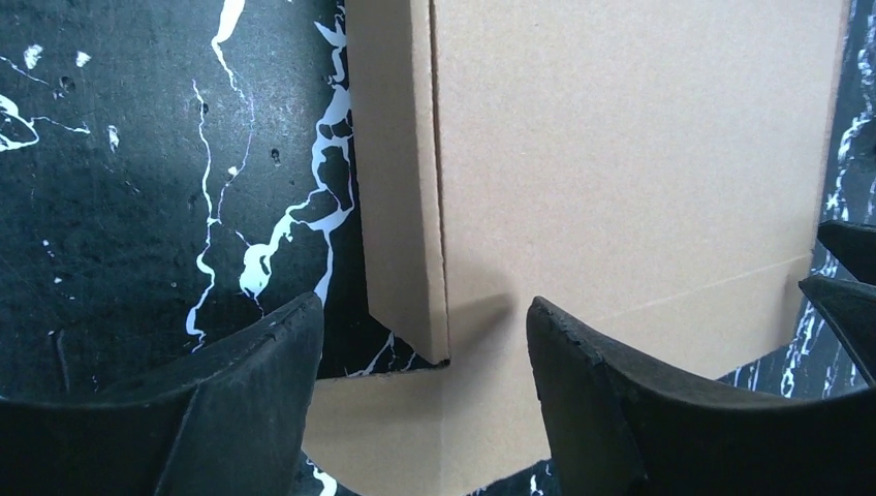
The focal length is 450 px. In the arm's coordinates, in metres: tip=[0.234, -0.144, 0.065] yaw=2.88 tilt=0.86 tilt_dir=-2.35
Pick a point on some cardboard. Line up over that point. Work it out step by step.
Cardboard: pixel (603, 128)
Spot straight below the gripper: (422, 305)
Offset right in the image ≈ 0.069 m
Offset up in the image ≈ 0.061 m
Image right, in the arm's axes = (cos(yaw), sin(yaw)) = (cos(2.88), sin(2.88)) = (-0.966, 0.259)
Image up, in the arm's axes = (-sin(yaw), cos(yaw)) = (-0.259, -0.966)
Move = offset right × image right + offset up × image up = 0.069 × (-0.966, 0.259) + 0.061 × (-0.259, -0.966) = (-0.082, -0.041) m
Target = tip + move = (0.234, -0.144) + (-0.082, -0.041) = (0.152, -0.185) m
Length of the move = √((-0.082)² + (-0.041)²) = 0.092 m
Lined up to begin with (within 0.02 m)? 0.092 ≥ 0.02, so no
